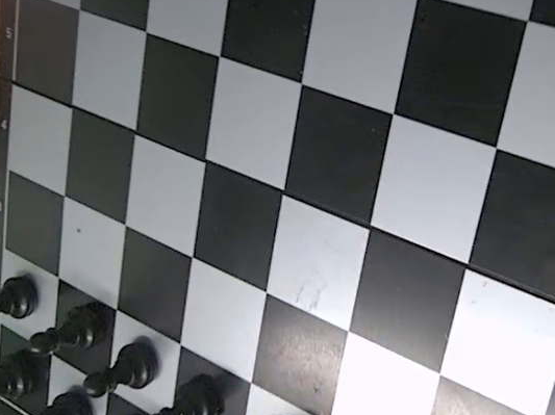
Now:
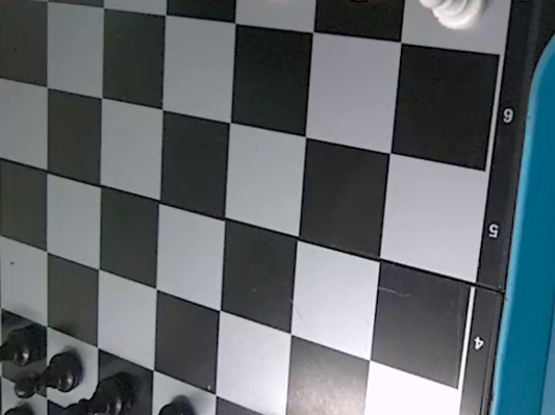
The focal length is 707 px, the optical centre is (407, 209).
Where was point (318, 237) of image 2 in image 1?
[494, 269]
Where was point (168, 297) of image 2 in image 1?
[280, 304]
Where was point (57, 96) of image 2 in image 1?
[159, 44]
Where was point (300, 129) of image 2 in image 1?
[490, 137]
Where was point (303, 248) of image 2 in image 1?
[472, 278]
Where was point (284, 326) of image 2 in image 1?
[432, 363]
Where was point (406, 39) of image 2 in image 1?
out of view
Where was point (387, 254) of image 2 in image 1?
out of view
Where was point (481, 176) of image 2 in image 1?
out of view
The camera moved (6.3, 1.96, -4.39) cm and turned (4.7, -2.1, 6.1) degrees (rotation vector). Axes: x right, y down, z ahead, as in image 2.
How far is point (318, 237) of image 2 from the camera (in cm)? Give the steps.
Match in image 1: (494, 269)
Lens distortion: small
Without the rotation = (494, 269) rotated by (-4.7, 2.1, -6.1) degrees = (531, 317)
Disparity in x = 531 − 318 = 213 px
Pixels from centre = 531 − 407 = 124 px
Depth = (focal length × move right − pixels from centre × move ahead) ÷ disparity = (707 × 6.3 − 124 × (-4.39)) ÷ 213 = (4454.1 − (-544.36)) ÷ 213 = 4998.46 ÷ 213 = 23.5 cm
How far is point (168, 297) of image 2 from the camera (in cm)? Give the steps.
Match in image 1: (280, 304)
Lens distortion: small
Without the rotation = (280, 304) rotated by (-4.7, 2.1, -6.1) degrees = (319, 375)
Disparity in x = 319 − 168 = 151 px
Pixels from centre = 319 − 407 = -88 px
Depth = (focal length × move right − pixels from centre × move ahead) ÷ disparity = (707 × 6.3 − (-88) × (-4.39)) ÷ 151 = (4454.1 − 386.32) ÷ 151 = 4067.78 ÷ 151 = 26.9 cm
